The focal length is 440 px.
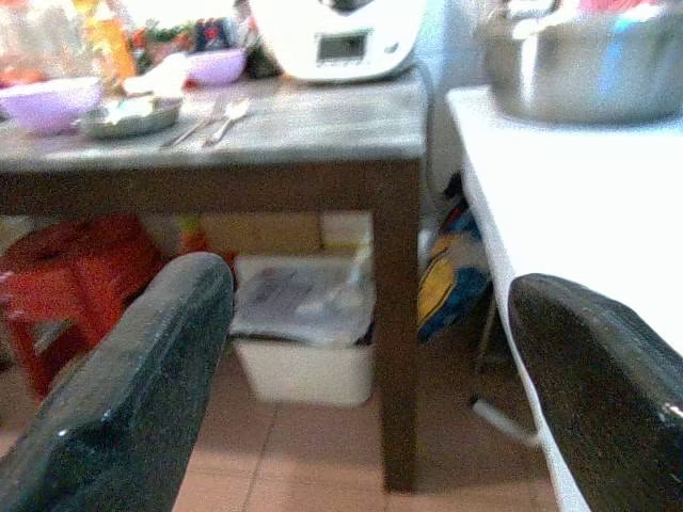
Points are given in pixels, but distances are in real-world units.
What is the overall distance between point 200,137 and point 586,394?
22.64 inches

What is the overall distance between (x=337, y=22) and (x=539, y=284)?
0.849m

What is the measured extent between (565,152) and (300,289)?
0.731 m

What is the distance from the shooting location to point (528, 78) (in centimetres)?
48.3

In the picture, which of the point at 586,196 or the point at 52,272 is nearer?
the point at 586,196

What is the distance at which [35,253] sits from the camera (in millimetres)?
907

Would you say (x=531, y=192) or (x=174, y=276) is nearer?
(x=174, y=276)

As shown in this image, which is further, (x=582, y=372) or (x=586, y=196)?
(x=586, y=196)

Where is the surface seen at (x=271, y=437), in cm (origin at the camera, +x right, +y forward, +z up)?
(-16.8, 100.9, -43.2)

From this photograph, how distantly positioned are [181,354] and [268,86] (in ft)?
2.979

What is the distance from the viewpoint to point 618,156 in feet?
1.287

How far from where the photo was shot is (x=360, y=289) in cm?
102.1

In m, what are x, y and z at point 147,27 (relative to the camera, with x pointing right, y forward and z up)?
(-0.456, 1.006, 0.525)

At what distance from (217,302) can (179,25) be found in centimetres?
115.5

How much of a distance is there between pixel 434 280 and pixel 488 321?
0.816ft

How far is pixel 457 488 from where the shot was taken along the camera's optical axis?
34.03 inches

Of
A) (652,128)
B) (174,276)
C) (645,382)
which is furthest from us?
(652,128)

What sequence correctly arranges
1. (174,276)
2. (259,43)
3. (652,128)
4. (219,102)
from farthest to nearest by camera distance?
1. (259,43)
2. (219,102)
3. (652,128)
4. (174,276)

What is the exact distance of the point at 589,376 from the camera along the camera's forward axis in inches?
2.83

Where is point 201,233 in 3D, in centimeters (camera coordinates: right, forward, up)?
(-38.7, 117.9, 5.4)

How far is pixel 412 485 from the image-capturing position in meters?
0.859

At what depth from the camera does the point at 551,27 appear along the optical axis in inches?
17.00

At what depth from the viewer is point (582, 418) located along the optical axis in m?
0.074
